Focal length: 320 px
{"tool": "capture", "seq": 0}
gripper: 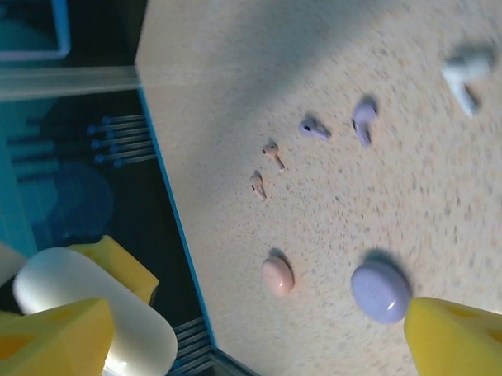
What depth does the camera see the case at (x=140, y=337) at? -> 9.9 cm.
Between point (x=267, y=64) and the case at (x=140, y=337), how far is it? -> 29.5 cm.
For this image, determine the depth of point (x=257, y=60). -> 34.6 cm.
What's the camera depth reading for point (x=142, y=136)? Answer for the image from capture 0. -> 83.4 cm.
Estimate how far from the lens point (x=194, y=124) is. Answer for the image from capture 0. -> 54.4 cm.
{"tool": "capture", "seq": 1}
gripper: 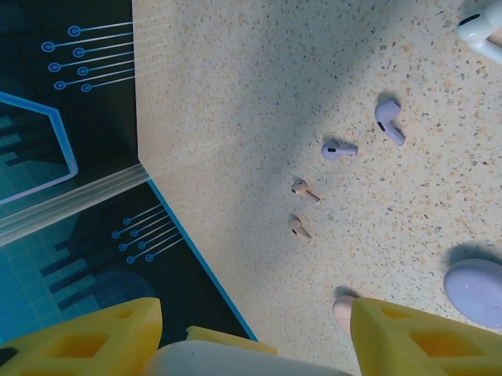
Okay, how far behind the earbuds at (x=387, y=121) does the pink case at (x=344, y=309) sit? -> 12.2 cm.
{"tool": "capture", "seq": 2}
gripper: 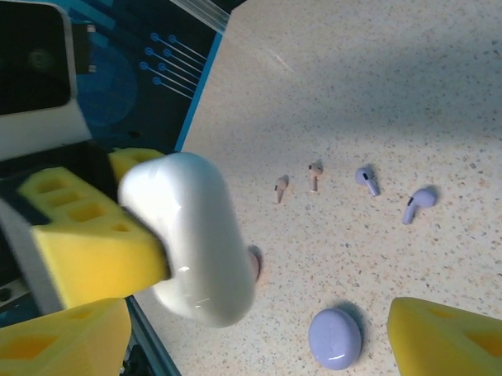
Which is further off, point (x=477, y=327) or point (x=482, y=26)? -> Point (x=482, y=26).
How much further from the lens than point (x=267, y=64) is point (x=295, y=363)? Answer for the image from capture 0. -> 9.0 cm.
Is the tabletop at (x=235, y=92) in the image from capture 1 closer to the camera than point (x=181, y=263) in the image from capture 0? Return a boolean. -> True
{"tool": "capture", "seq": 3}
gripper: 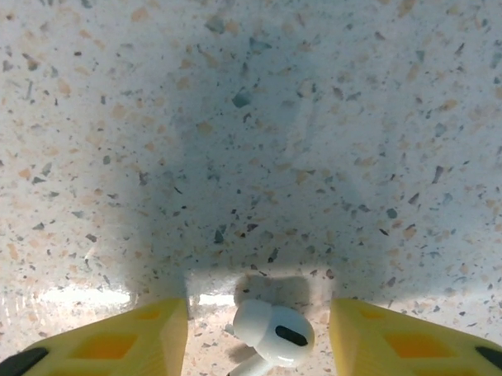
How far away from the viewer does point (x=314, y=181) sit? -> 8.5 cm.
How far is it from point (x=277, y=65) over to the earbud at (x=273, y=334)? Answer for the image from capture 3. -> 6.7 cm.
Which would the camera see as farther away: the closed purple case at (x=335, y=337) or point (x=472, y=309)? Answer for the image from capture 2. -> The closed purple case at (x=335, y=337).
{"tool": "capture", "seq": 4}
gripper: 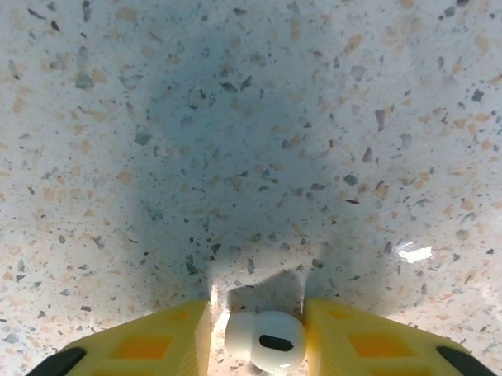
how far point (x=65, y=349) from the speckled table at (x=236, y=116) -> 6.0 cm.
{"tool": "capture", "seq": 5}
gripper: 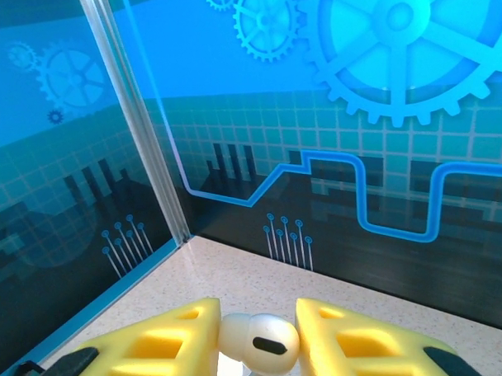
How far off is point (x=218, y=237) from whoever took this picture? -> 90.3 cm.
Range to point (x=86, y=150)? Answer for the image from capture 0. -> 76.8 cm.
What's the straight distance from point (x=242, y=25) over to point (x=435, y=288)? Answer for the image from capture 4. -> 8.4 cm.
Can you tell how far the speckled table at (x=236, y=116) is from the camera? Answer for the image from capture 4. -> 7.4 cm.
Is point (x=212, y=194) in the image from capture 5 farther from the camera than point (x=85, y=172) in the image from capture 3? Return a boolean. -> True
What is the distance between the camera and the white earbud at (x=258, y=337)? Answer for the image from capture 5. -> 8.2 cm.
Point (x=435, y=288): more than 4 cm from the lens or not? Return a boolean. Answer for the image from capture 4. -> True
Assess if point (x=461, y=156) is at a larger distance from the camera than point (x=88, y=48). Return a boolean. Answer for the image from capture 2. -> True
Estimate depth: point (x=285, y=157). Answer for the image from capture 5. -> 62.8 cm.
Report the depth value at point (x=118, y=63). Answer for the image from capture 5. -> 75.4 cm.
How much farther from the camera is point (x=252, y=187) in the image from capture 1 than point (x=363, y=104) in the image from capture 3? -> 34.6 cm.
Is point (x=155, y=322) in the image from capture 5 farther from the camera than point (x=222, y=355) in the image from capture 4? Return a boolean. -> False
